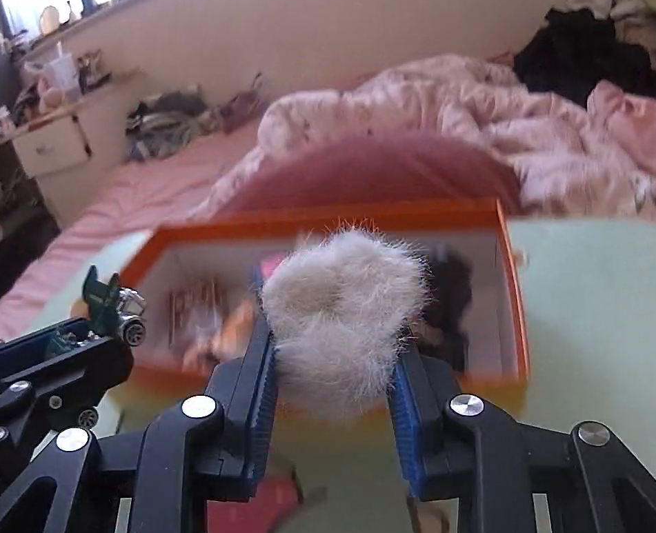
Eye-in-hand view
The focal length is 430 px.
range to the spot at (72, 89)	1.135 m
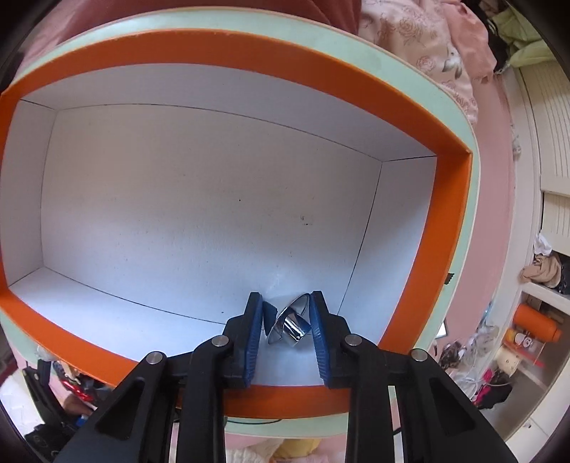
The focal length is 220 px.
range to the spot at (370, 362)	0.068 m
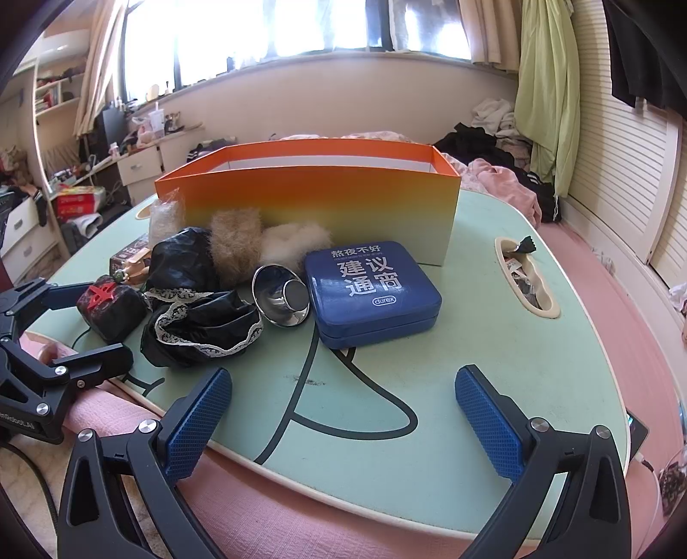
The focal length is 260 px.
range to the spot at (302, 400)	0.111 m
